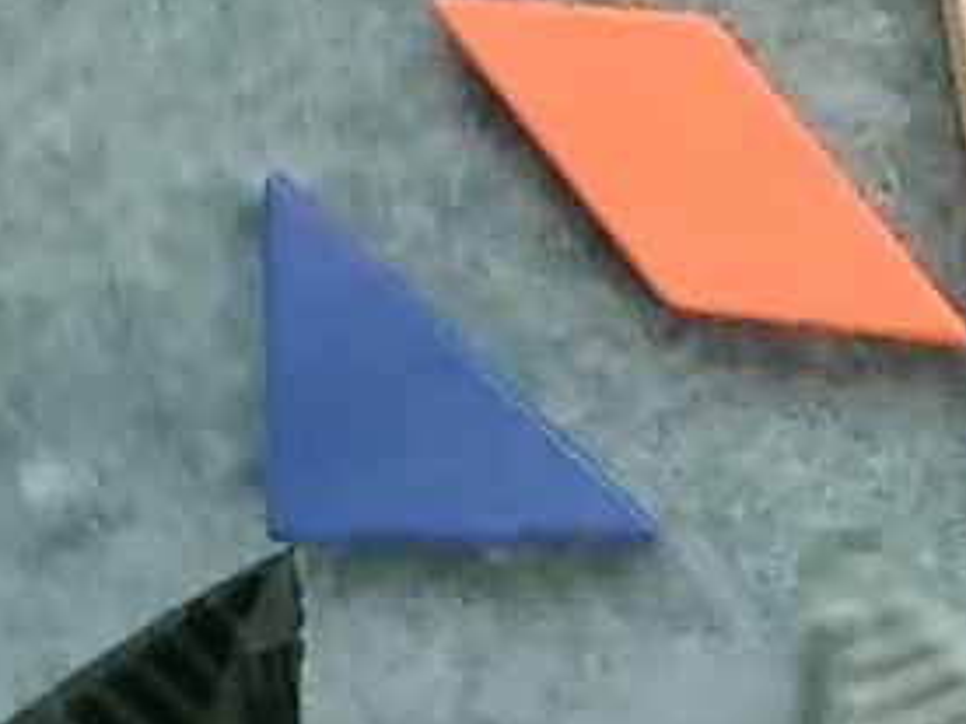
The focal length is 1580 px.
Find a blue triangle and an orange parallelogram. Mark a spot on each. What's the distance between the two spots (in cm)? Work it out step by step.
Blue triangle: at (400, 442), depth ≈ 18.5 cm
Orange parallelogram: at (649, 110), depth ≈ 18.3 cm
Difference in the image plane ≈ 4.8 cm
Depth difference = 18.5 − 18.3 = 0.2 cm
Total distance = √(difference in the image plane² + depth difference²) = √(4.8² + 0.2²) = 4.8 cm
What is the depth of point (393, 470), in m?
0.185
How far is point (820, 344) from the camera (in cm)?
18.7
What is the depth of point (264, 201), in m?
0.200
